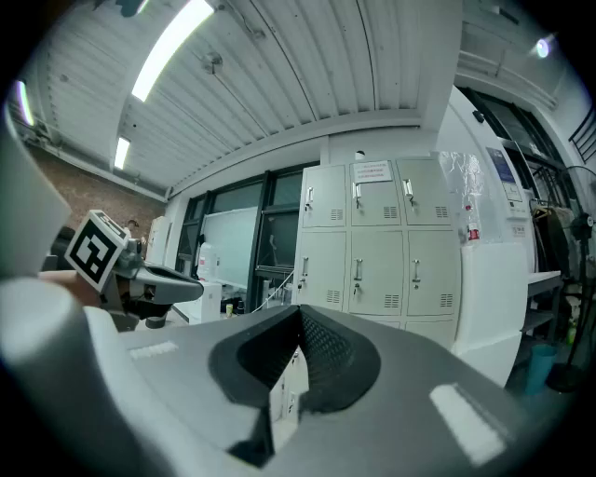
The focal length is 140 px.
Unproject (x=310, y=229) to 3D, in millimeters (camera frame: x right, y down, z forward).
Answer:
(61, -41, 812)

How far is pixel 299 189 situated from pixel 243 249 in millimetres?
1198

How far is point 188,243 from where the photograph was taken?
107.50 inches

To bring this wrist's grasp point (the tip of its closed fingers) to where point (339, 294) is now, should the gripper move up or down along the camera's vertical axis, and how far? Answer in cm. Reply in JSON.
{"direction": "down", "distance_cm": 24.2}

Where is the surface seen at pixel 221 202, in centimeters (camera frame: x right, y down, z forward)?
(-164.7, -71.1, 266.4)

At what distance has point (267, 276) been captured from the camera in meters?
1.666

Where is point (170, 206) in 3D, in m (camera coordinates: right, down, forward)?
(-3.627, -0.853, 3.076)

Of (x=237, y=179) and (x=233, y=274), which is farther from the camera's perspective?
(x=237, y=179)

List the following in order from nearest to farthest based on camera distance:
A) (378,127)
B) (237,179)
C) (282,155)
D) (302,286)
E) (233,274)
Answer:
1. (302,286)
2. (378,127)
3. (282,155)
4. (233,274)
5. (237,179)

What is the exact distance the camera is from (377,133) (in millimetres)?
1222

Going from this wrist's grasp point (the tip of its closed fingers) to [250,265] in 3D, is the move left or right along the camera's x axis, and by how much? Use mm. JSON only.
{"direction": "left", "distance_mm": 630}

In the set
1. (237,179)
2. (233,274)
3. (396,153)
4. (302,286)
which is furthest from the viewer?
(237,179)

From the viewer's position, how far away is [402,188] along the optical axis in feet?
2.116

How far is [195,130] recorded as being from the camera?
1486 mm

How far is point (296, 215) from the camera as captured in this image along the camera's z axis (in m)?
1.775

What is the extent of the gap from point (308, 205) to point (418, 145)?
1353 millimetres

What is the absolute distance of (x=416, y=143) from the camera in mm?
1019

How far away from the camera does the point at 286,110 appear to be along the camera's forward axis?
1.330 meters

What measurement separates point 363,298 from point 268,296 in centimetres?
148.1

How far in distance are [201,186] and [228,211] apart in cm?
113.2

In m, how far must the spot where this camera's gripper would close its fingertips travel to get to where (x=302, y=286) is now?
0.687

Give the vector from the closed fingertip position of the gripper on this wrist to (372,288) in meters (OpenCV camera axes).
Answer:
(0.358, 0.196, 0.506)

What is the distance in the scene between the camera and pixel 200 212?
2655 mm

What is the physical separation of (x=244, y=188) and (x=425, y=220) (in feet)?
8.617

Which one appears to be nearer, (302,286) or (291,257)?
(302,286)

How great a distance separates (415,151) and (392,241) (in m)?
1.162
